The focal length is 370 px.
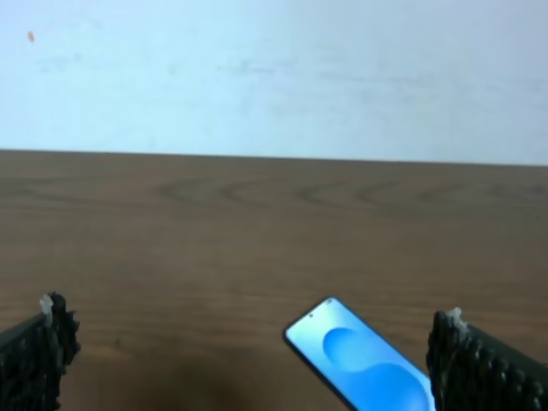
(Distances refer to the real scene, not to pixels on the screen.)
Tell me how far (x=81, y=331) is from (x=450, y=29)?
0.61 metres

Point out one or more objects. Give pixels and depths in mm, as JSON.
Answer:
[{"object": "phone", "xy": [360, 365], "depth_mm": 329}, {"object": "pale wall", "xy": [251, 69], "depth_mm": 527}]

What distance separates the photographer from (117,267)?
1.277 feet

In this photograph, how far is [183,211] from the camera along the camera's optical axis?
477 mm

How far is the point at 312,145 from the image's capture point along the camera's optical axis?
618 millimetres

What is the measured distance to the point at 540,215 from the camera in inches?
23.09

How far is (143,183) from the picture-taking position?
0.52m

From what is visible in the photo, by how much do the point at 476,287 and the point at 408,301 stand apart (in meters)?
0.10

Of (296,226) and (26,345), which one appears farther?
(296,226)

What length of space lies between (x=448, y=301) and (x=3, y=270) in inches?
18.67

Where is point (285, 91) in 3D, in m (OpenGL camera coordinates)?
(0.017, 0.169, -0.555)

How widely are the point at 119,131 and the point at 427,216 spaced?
0.47m

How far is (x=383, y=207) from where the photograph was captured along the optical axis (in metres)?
0.55

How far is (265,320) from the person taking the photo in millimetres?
364

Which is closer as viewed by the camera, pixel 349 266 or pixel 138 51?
pixel 349 266

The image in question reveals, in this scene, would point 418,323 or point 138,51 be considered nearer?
point 418,323

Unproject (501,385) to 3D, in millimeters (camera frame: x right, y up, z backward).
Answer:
(44, -35, -74)

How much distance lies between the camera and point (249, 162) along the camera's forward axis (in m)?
0.60
